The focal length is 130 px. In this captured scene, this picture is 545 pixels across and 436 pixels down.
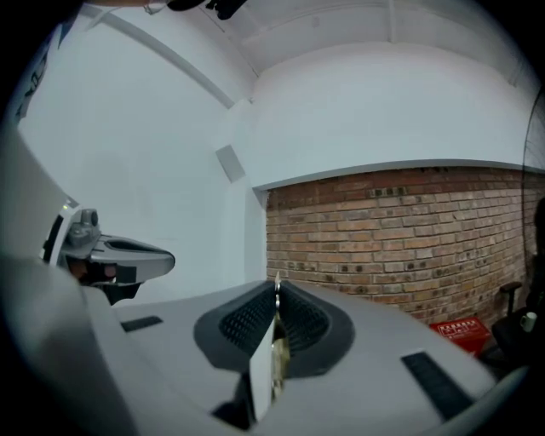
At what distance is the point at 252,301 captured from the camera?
0.241ft

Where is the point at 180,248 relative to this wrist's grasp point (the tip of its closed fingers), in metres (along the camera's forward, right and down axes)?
(0.437, -0.465, 0.097)

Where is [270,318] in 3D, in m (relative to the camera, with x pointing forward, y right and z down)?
(0.092, -0.004, 0.084)

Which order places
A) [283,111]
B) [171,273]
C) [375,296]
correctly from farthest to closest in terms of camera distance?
[283,111]
[375,296]
[171,273]

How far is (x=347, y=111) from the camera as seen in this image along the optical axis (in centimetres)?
58.4

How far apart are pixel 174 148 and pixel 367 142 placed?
101.3 cm

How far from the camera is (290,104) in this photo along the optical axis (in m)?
0.794

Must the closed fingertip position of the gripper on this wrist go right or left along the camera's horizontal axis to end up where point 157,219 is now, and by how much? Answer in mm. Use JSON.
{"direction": "left", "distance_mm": 527}

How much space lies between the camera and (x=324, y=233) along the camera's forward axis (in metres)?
0.722

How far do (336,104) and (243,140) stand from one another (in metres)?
0.671

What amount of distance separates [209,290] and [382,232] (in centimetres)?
101.9

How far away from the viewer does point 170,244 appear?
0.505 metres

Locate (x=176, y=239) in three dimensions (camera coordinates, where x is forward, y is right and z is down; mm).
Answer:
(535, -482, 107)

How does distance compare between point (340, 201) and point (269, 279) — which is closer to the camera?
point (340, 201)

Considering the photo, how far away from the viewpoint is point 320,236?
2.404 ft

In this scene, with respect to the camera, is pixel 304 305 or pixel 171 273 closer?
pixel 304 305

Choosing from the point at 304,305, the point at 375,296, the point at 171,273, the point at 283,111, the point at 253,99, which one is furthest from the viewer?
the point at 253,99

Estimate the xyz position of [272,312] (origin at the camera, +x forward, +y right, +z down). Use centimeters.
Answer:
(9.5, -0.2, 8.0)

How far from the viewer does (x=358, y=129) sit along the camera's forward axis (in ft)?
1.812

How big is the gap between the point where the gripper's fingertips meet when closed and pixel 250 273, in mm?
727

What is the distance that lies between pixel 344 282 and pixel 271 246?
1.679 feet

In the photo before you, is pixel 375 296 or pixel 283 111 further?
pixel 283 111

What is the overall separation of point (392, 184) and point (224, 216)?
104.0 cm

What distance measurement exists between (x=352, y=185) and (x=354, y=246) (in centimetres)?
35.4

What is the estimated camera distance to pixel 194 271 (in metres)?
0.590

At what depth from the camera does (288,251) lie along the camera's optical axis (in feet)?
2.667

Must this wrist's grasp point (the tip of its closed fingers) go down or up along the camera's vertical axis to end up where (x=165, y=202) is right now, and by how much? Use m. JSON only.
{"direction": "up", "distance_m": 0.128}
